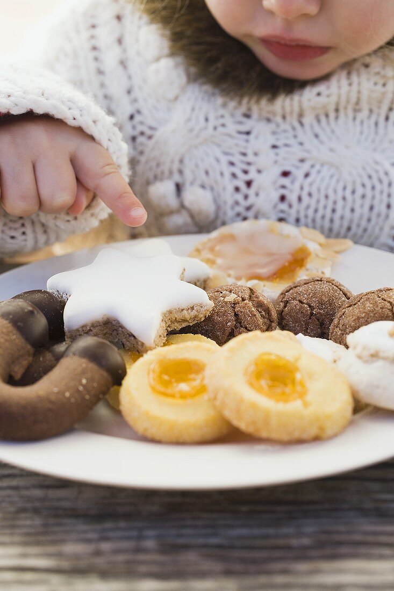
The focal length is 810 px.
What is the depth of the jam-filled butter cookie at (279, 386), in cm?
22.8
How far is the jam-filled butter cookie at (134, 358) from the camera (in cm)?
27.0
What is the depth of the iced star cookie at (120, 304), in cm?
27.5
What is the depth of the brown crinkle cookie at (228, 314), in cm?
28.6
